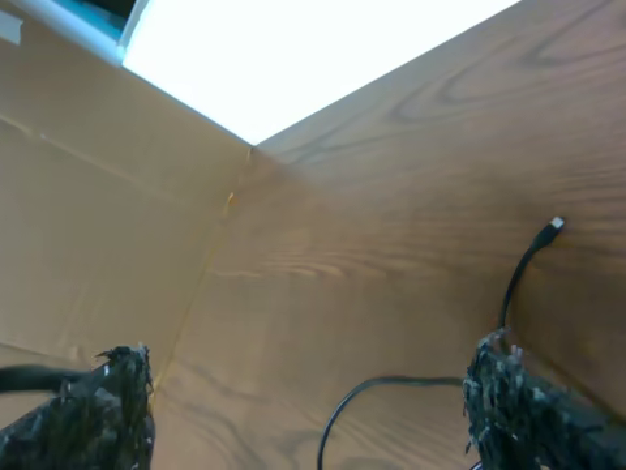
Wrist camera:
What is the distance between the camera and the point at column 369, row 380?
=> about 0.446 m
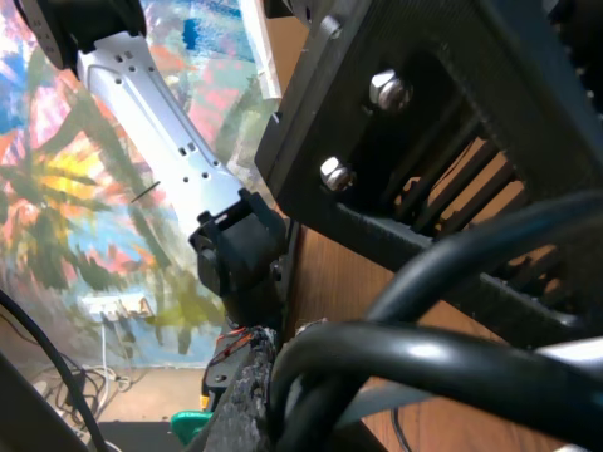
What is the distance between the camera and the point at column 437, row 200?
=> about 0.088 m
